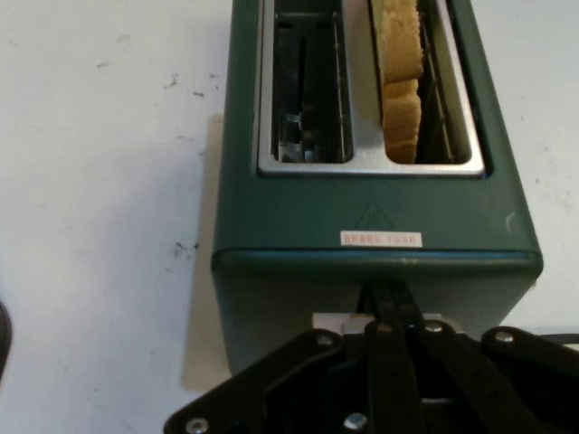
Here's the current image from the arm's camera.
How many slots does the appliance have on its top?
Two slots

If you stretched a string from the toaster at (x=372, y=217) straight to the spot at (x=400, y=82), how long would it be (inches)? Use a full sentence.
The real-world distance between the toaster at (x=372, y=217) and the spot at (x=400, y=82) is approximately 2.2 inches.

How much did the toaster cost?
I can't tell what the toaster cost from this photo.

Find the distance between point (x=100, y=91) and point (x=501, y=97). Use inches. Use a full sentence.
Between point (x=100, y=91) and point (x=501, y=97), the distance is 12.9 inches.

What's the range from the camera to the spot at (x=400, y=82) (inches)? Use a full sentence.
The range from the camera to the spot at (x=400, y=82) is 8.5 inches.

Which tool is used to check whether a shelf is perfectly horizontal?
A spirit level

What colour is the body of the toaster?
The toaster's body is dark green.

